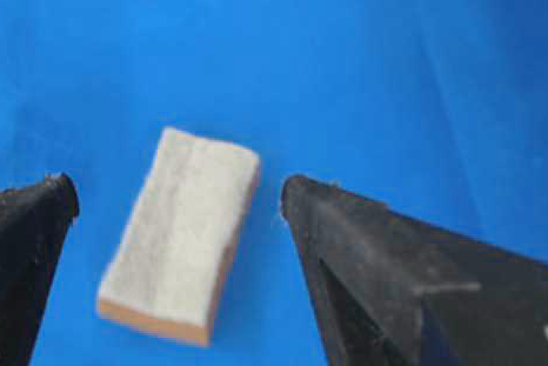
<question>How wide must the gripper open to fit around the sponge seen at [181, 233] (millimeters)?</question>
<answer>Around 57 mm, I'd say.</answer>
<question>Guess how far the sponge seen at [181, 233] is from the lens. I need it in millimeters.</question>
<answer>I'd estimate 395 mm.</answer>
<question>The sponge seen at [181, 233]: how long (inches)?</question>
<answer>4.4 in, roughly.</answer>
